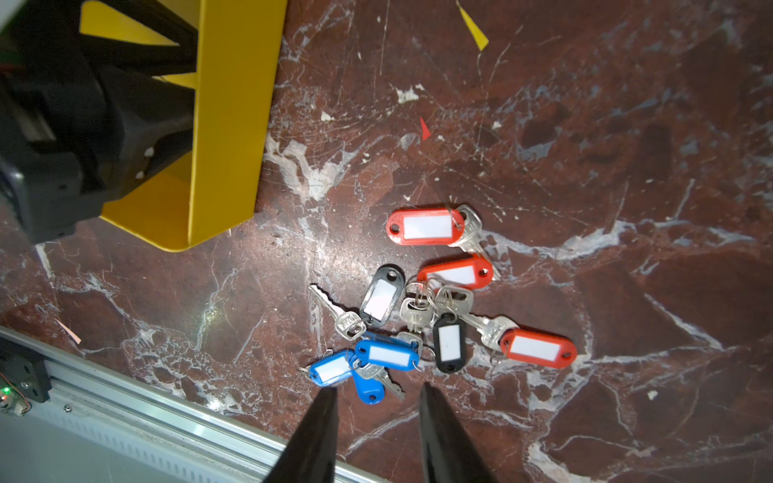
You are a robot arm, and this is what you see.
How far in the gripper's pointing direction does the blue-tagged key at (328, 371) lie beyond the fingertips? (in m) around 0.097 m
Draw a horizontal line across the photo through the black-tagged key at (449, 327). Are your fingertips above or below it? below
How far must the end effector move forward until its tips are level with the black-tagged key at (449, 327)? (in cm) around 8.4 cm
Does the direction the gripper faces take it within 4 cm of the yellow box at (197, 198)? no
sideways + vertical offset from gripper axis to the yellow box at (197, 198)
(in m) left: 0.091 m, up: 0.046 m
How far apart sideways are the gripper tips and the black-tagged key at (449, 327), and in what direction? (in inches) right: 2.0 in
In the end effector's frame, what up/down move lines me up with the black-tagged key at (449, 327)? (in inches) down: 1.9 in
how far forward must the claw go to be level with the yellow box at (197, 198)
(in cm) around 6.7 cm
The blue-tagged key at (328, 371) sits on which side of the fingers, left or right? left
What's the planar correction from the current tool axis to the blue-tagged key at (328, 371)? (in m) left: 0.042 m, down: 0.105 m
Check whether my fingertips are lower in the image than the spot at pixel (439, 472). no
